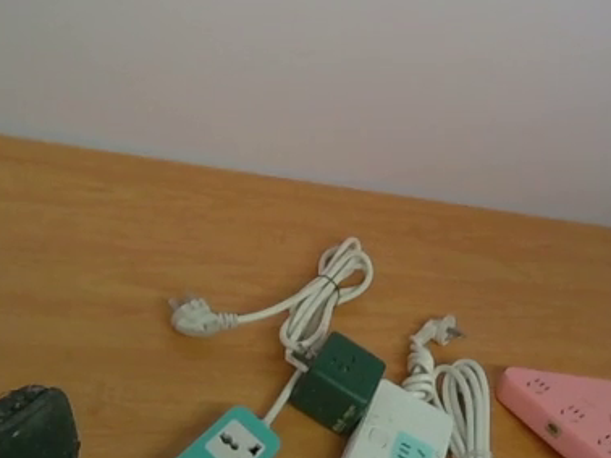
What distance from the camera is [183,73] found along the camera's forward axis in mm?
681

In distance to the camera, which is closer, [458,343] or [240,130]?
[458,343]

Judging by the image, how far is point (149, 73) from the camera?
0.675 meters

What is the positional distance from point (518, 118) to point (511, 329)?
0.275 metres

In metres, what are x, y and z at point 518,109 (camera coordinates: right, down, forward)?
(0.275, -0.154, 0.791)

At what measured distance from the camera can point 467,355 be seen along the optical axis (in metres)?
0.673

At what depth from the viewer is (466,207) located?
887mm

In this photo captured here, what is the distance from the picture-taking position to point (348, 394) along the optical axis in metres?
0.519

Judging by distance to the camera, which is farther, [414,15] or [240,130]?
[240,130]

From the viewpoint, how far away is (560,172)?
2.903 ft

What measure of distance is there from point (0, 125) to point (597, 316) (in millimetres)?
744

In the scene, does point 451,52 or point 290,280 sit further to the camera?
point 451,52

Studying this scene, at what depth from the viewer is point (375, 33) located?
26.78 inches

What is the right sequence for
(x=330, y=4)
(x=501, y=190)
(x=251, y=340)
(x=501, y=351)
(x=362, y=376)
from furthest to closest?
1. (x=501, y=190)
2. (x=501, y=351)
3. (x=330, y=4)
4. (x=251, y=340)
5. (x=362, y=376)

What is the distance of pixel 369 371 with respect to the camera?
0.540 meters

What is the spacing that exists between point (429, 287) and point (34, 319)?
0.413 metres

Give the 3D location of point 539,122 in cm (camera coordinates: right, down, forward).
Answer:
(31.0, -14.1, 81.0)

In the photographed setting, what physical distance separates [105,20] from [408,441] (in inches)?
19.03

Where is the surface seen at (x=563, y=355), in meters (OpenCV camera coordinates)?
(0.302, 0.148, 0.723)

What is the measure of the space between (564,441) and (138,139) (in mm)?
545

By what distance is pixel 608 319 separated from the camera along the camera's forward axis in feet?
2.626

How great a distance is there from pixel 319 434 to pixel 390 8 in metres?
0.433

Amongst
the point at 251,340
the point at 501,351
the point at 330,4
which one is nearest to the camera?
the point at 251,340
